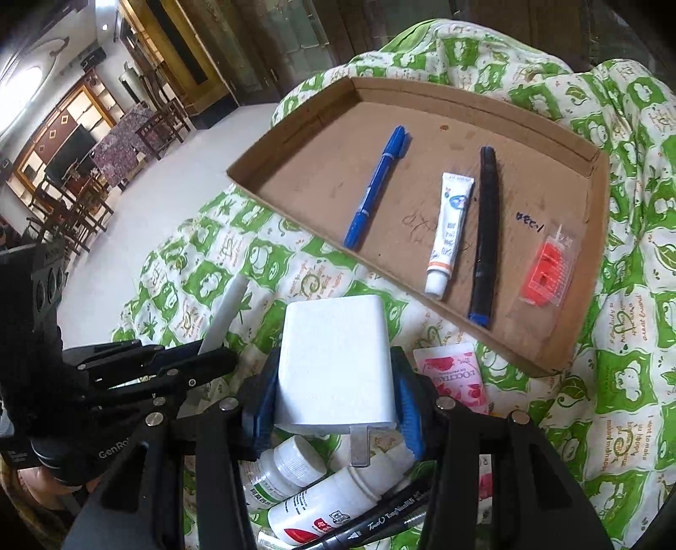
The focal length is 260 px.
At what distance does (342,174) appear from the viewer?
221 mm

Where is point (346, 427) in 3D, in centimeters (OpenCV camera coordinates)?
(0.3, 5.1, 8.3)

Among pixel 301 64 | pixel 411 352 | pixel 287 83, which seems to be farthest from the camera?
pixel 287 83

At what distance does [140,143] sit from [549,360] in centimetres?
364.7

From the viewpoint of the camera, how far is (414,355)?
14.2 centimetres

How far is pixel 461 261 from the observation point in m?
0.155

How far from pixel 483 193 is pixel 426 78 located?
19.4 centimetres

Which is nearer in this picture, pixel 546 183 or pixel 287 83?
pixel 546 183

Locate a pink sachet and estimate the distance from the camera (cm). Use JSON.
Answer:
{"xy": [453, 377], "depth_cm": 12.6}

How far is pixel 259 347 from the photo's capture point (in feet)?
0.573

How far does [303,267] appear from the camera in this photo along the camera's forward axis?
0.619 feet

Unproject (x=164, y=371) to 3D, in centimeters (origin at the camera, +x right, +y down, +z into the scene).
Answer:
(-10.1, 5.1, 12.1)

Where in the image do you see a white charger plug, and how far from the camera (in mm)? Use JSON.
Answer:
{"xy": [335, 360], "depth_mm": 96}

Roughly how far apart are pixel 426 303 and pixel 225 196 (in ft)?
0.843

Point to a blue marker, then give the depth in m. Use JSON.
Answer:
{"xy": [377, 188], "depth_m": 0.190}

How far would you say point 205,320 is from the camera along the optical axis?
194 mm

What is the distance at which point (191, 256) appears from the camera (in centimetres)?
23.1

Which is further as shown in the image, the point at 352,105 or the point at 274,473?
the point at 352,105

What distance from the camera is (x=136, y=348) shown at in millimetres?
138

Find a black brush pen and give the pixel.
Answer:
(380, 521)

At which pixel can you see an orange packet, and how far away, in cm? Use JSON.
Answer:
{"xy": [550, 266], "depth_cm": 12.4}

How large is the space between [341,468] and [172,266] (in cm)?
24.3

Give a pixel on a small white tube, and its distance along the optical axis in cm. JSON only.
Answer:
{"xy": [448, 232], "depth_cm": 15.5}
